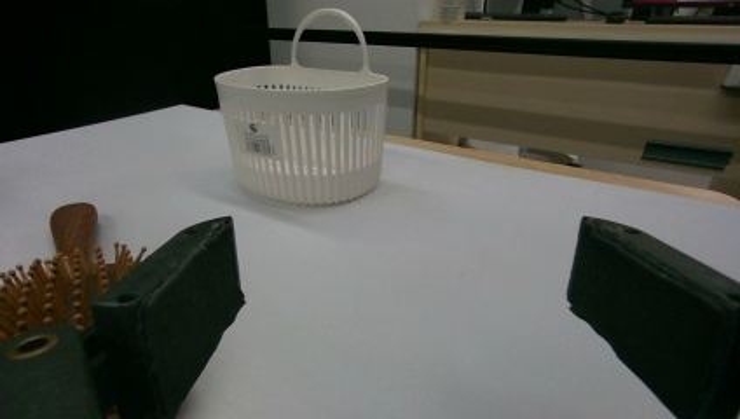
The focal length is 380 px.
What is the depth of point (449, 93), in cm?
146.5
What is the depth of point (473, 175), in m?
0.401
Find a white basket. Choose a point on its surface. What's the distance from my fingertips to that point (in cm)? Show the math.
Where the fingertips would meet: at (398, 231), depth ≈ 11.2 cm
White basket: at (304, 114), depth ≈ 28.9 cm
Ahead = object depth - fingertip depth = 28.9 - 11.2 = 17.7 cm
Right of the fingertips ≈ -5.8 cm
Down from the fingertips ≈ -7.9 cm
Distance = √(ahead² + right² + down²) = √(17.7² + (-5.8)² + (-7.9)²) = 20.2 cm
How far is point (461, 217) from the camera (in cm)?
31.7
